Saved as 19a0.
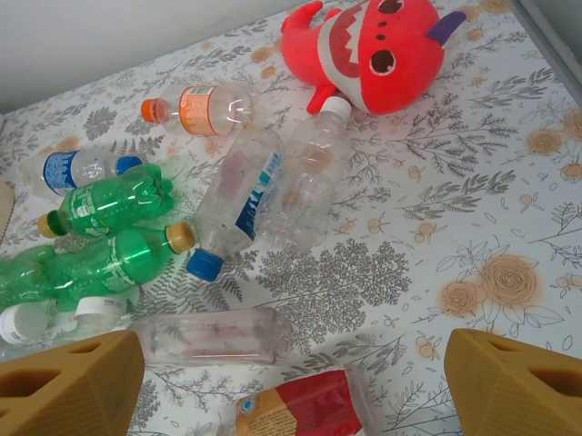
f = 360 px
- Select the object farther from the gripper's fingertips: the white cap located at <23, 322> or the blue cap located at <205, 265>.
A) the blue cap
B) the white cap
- B
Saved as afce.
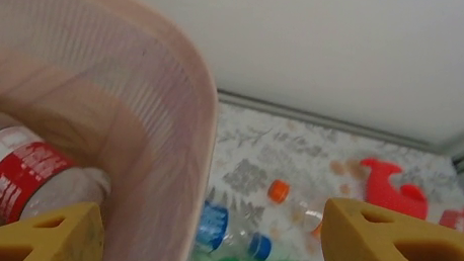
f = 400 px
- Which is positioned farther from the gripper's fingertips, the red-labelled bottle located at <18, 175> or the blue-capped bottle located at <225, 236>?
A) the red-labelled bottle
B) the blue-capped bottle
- B
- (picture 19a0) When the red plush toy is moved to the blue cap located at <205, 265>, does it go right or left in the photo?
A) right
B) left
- B
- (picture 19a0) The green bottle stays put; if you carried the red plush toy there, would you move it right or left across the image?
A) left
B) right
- A
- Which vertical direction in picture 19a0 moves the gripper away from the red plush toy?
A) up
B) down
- B
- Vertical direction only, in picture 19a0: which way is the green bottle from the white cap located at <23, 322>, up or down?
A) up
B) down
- A
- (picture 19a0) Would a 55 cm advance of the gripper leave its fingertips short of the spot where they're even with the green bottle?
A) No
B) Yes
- A
